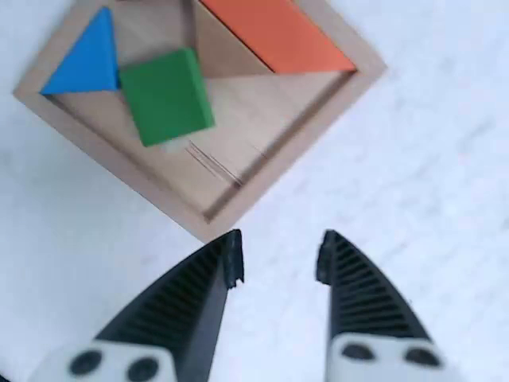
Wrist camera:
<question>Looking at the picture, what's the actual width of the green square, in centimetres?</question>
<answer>3.8 centimetres</answer>
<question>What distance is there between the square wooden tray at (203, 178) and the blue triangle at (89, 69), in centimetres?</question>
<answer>7.4 centimetres</answer>
